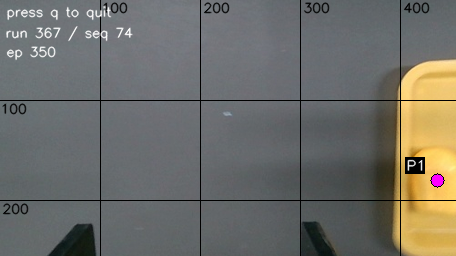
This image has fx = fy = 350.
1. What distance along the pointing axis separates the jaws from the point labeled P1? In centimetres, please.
Approx. 26.6 centimetres.
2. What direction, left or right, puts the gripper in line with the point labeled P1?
Right.
